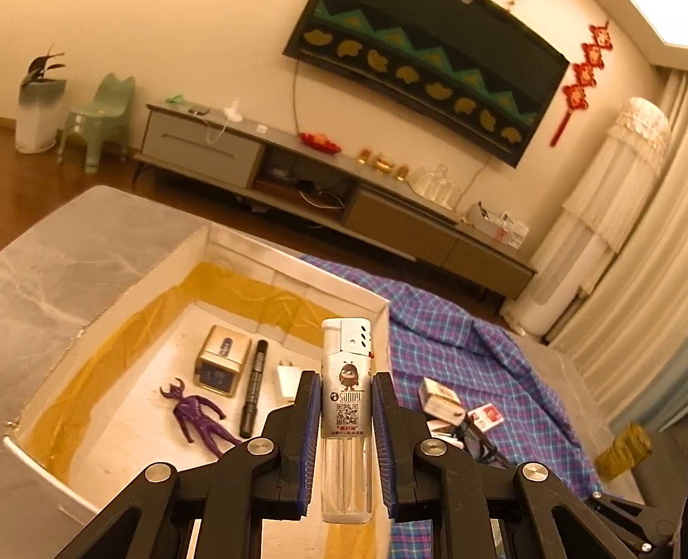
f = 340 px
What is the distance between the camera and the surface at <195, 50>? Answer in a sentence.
The surface at <195, 50> sits about 1.37 metres away.
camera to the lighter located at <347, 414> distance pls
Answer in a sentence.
It's 0.11 metres away.
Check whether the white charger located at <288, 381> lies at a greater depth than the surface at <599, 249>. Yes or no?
no
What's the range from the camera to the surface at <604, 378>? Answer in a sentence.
Its depth is about 1.46 metres.
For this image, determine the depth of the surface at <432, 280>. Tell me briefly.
1.93 metres or so.
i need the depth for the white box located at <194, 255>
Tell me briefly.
0.34 metres.
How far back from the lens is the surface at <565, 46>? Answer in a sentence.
I'd estimate 1.36 metres.
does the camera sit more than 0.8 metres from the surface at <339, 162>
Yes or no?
yes
